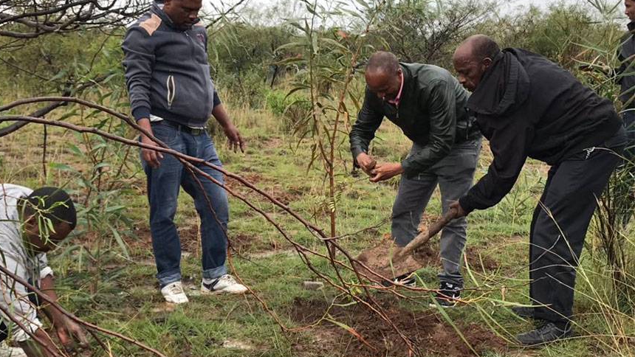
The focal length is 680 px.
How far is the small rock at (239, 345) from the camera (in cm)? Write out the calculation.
Edge pixels: (222, 344), (253, 346)
Real size ≈ 16.9 cm
Size in pixels = √((253 - 222)² + (346 - 344)²) = 31 px
Depth = focal length × real size / size in pixels = 680 × 16.9 / 31 = 370.7 cm
